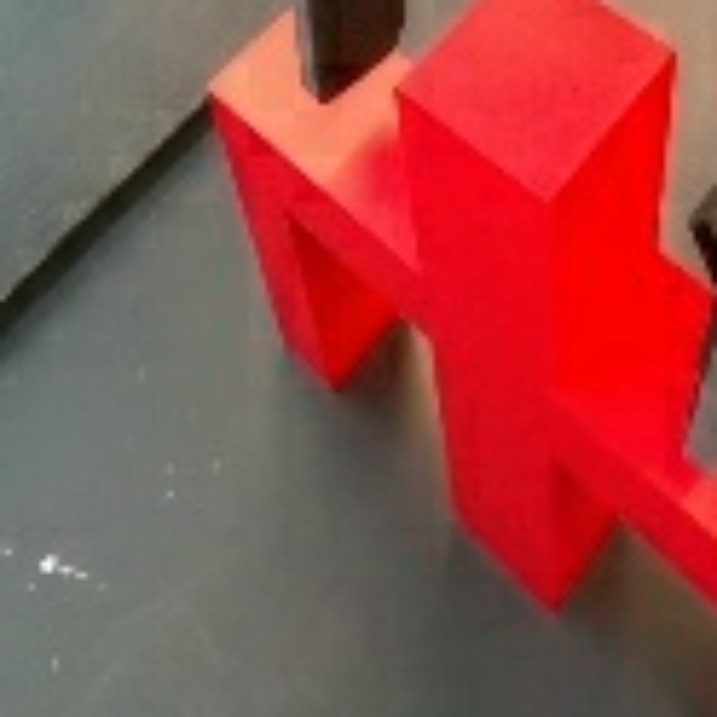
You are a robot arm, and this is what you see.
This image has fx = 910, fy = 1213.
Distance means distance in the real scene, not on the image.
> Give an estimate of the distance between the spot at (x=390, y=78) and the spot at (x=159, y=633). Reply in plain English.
~10.9 centimetres
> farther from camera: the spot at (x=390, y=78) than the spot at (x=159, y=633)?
no
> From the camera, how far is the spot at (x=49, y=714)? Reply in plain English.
Somewhere near 21.1 centimetres.
